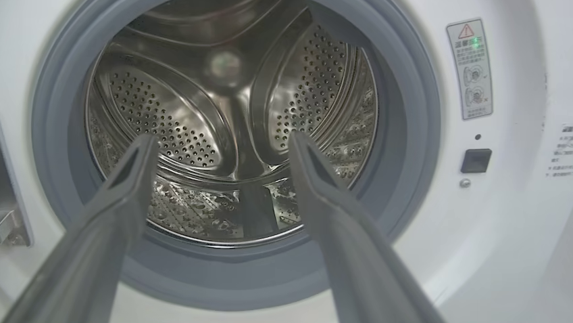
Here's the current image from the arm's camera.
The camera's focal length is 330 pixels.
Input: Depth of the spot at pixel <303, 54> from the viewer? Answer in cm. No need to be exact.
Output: ~66 centimeters
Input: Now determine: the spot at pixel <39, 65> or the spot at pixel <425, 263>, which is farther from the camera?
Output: The spot at pixel <425, 263>
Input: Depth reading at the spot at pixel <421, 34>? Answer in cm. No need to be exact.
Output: ~26 centimeters
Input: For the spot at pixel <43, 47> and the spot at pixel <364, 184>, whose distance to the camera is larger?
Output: The spot at pixel <364, 184>
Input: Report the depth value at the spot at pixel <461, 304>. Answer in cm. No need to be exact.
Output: ~38 centimeters
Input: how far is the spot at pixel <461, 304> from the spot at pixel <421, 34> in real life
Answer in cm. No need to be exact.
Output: ~28 centimeters
